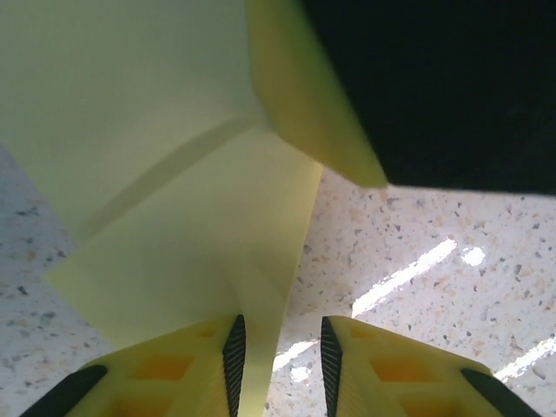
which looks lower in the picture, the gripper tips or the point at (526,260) the gripper tips
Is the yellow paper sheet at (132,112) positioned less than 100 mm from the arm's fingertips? yes
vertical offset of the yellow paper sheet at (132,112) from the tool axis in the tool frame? 52 mm up
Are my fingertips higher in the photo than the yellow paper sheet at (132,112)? no
